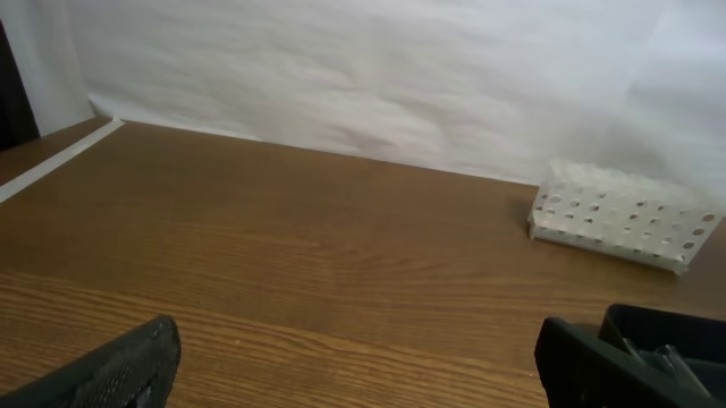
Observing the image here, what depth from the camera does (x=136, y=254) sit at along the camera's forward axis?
366 mm

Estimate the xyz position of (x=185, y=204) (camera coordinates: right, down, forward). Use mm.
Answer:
(-212, 0, 452)

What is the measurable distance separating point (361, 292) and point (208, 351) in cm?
14.2

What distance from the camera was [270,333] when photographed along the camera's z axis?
0.990 ft

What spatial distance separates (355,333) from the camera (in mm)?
311

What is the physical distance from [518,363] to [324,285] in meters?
0.182

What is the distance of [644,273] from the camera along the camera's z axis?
0.431 m

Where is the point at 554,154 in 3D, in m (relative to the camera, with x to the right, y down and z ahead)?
(0.317, -0.081, 0.587)

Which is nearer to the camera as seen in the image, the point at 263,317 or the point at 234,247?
the point at 263,317

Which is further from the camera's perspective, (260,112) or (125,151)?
(260,112)

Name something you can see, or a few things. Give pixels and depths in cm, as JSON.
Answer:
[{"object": "white rack", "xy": [624, 215], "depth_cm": 42.7}]

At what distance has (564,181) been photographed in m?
0.426

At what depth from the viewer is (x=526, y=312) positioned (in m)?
0.355

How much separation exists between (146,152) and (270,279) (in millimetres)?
351

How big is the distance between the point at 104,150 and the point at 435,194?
50.3 cm

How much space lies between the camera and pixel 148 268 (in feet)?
1.155

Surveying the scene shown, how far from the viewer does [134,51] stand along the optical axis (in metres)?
0.614
